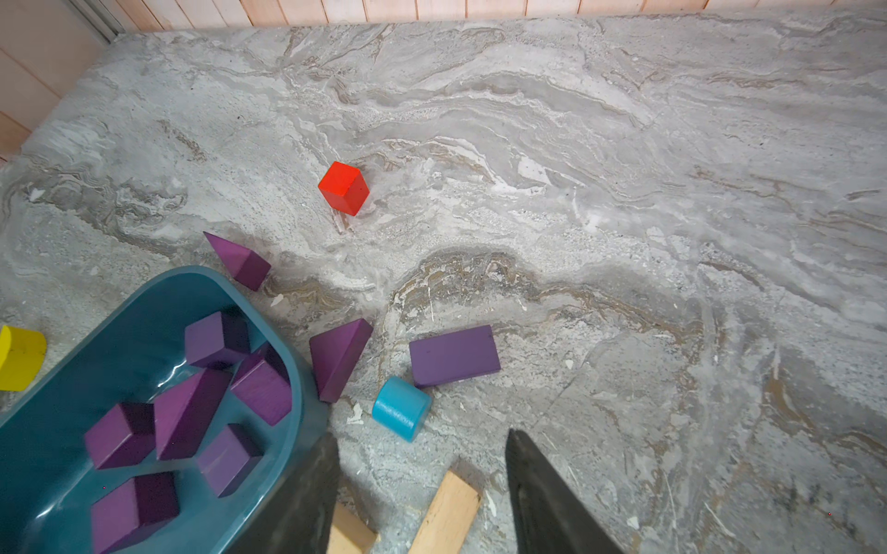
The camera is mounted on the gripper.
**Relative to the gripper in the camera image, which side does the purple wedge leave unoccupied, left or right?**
right

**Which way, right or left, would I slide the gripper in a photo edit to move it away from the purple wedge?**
right

